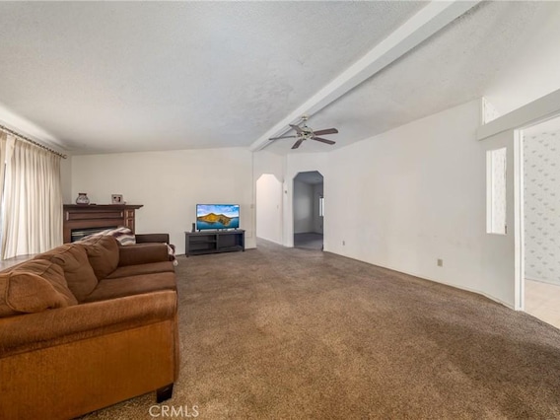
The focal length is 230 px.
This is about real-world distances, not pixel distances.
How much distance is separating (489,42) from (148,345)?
141 inches

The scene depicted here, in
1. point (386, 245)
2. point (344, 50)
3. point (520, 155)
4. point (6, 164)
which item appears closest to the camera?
point (344, 50)

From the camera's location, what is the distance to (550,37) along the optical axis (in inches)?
75.1

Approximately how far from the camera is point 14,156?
3.15 metres

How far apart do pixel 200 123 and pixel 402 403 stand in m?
4.10

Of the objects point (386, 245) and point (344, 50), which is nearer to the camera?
point (344, 50)

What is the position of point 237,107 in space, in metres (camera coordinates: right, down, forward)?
(-0.60, -1.46, 3.29)

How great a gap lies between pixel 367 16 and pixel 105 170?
5.57 meters

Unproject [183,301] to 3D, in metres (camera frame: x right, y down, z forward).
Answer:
(-1.17, 1.13, 2.87)

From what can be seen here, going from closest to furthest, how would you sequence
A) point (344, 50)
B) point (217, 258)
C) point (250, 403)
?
1. point (250, 403)
2. point (344, 50)
3. point (217, 258)

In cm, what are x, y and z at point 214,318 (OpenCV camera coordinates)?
(-67, 114, 241)

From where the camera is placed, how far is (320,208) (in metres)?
9.94

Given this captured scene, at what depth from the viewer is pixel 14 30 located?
158cm

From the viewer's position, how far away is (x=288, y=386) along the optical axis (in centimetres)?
148

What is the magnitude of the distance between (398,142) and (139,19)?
3915 mm

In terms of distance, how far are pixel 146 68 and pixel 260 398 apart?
9.08 ft

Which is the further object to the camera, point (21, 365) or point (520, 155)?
point (520, 155)

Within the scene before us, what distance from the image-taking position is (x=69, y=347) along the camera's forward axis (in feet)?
3.85

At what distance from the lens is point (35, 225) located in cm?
353

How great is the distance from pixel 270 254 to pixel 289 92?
12.2 feet

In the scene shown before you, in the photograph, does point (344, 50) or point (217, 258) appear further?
point (217, 258)

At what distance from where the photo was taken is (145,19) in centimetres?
158

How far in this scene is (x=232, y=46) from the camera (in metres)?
1.94
